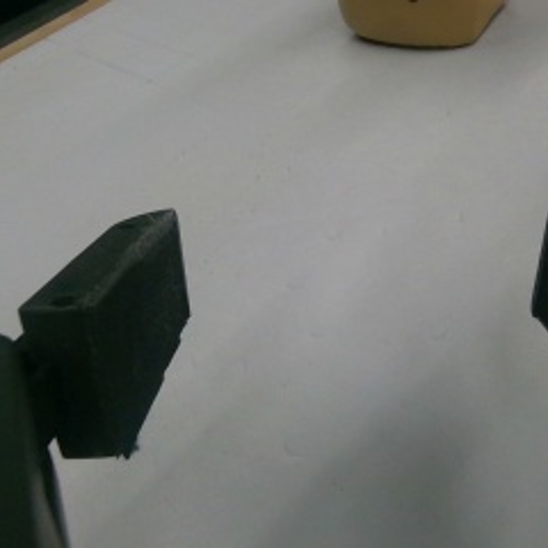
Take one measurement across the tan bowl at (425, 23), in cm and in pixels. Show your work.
True span: about 6.8 cm
Opposite edges: (348, 23), (487, 23)
Span in pixels = 487 - 348 = 139 px
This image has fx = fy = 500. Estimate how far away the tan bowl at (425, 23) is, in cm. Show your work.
Depth = focal length * true span / span in pixels = 500 * 6.8 / 139 = 24.5 cm
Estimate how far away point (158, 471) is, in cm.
13.5
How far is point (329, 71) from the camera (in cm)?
24.7
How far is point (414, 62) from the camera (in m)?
0.24
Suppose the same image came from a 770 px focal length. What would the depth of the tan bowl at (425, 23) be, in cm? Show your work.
Depth = focal length * true span / span in pixels = 770 * 6.8 / 139 = 37.7 cm
